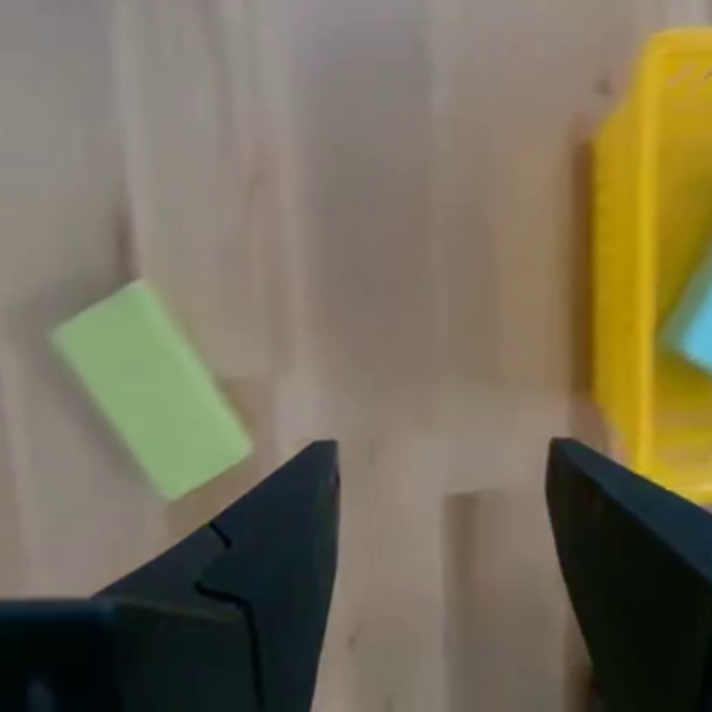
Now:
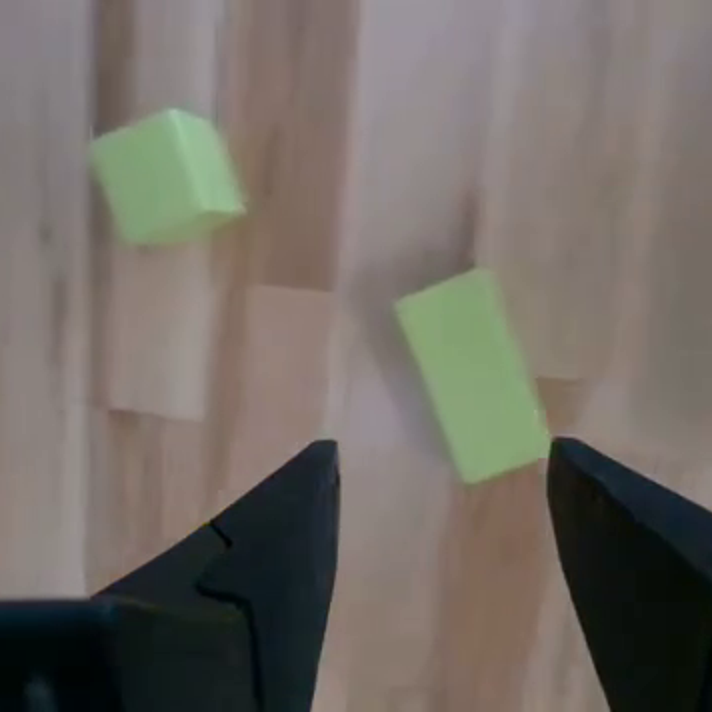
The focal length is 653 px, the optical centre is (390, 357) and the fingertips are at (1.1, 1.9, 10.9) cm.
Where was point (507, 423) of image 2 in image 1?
[198, 430]
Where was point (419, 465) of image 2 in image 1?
[118, 488]
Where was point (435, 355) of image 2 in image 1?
[105, 377]
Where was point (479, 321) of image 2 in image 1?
[149, 334]
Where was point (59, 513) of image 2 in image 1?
out of view
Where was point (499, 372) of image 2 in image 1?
[181, 382]
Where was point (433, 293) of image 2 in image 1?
[91, 314]
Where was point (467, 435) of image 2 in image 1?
[157, 451]
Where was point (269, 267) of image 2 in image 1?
out of view
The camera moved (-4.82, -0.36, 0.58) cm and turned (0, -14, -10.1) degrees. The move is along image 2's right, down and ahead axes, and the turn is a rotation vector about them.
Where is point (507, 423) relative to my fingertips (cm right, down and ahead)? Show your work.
Match in image 1: (198, 430)
Lens distortion: small
With the camera's turn undone = (198, 430) rotated by (0, 14, 10.1) degrees = (353, 407)
Disparity in x = 353 − 507 = -154 px
Pixels from centre = 353 − 390 = -37 px
Depth = (focal length × move right − pixels from centre × move ahead) ÷ disparity = (653 × (-4.82) − (-37) × 0.58) ÷ (-154) = (-3147.46 − (-21.46)) ÷ (-154) = -3126 ÷ (-154) = 20.3 cm
Right of the camera = (x − centre x) × depth ÷ focal length = (507 − 390) × 20.3 ÷ 653 = 3.6 cm
Down from the camera = (y − centre y) × depth ÷ focal length = (423 − 357) × 20.3 ÷ 653 = 2.1 cm
Offset = (right, down, depth) − fingertips = (3.6, 2.1, 20.3) − (1.1, 1.9, 10.9) = (2.5, 0.2, 9.4) cm
If I closed now, would that point be between the fingertips? no
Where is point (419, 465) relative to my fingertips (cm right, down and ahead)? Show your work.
Match in image 1: (118, 488)
Lens distortion: small
With the camera's turn undone = (118, 488) rotated by (0, 14, 10.1) degrees = (273, 446)
Disparity in x = 273 − 419 = -146 px
Pixels from centre = 273 − 390 = -117 px
Depth = (focal length × move right − pixels from centre × move ahead) ÷ disparity = (653 × (-4.82) − (-117) × 0.58) ÷ (-146) = (-3147.46 − (-67.86)) ÷ (-146) = -3079.6 ÷ (-146) = 21.1 cm
Right of the camera = (x − centre x) × depth ÷ focal length = (419 − 390) × 21.1 ÷ 653 = 0.9 cm
Down from the camera = (y − centre y) × depth ÷ focal length = (465 − 357) × 21.1 ÷ 653 = 3.5 cm
Offset = (right, down, depth) − fingertips = (0.9, 3.5, 21.1) − (1.1, 1.9, 10.9) = (-0.2, 1.6, 10.2) cm
If I closed now, would that point be between the fingertips? no
